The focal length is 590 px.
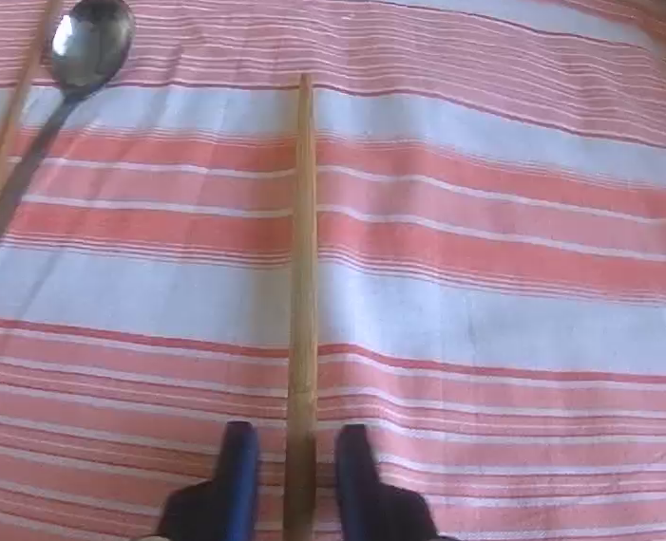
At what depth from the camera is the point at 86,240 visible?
0.164 meters

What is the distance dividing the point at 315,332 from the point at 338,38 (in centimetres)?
14.5

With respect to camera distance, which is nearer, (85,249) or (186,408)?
(186,408)

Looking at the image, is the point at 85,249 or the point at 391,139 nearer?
the point at 85,249

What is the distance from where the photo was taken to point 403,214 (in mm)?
178

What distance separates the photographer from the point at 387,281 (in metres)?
0.163

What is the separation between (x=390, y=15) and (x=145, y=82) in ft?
0.387

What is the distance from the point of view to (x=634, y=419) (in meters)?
0.144

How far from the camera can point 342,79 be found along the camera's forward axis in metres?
0.219

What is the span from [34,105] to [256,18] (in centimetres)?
10.4

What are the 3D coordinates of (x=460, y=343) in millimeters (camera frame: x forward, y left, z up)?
(155, -34, -19)

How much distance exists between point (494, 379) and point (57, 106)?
181mm

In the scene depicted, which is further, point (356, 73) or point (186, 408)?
point (356, 73)

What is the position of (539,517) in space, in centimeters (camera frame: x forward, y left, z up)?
(12.7, -5.1, -6.0)

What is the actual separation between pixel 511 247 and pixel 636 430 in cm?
6.8

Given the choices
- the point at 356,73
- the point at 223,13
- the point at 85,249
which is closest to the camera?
the point at 85,249

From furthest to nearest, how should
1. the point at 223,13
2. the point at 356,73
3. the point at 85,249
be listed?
the point at 223,13
the point at 356,73
the point at 85,249

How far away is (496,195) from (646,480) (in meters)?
0.102

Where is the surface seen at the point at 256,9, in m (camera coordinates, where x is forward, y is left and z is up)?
(0.248, 0.033, 0.120)

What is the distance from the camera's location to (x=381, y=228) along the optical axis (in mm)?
174

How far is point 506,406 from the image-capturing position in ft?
0.476

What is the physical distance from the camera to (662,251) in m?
0.183

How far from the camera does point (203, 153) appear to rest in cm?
19.0
